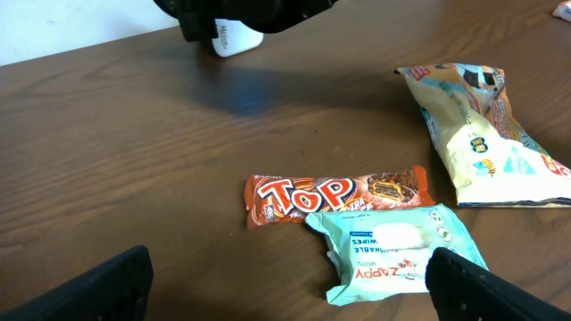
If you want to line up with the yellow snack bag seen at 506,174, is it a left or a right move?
Right.
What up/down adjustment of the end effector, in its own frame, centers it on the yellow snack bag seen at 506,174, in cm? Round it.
4 cm down.
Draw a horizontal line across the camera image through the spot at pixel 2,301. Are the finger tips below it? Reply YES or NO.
NO.
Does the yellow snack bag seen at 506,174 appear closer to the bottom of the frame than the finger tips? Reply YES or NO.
NO.
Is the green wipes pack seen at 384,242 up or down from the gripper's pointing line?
Down.
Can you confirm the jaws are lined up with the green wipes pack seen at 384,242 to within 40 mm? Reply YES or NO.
NO.
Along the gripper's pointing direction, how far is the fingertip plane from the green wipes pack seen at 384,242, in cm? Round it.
About 9 cm.
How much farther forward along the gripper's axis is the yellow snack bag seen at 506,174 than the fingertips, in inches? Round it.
About 6 in.
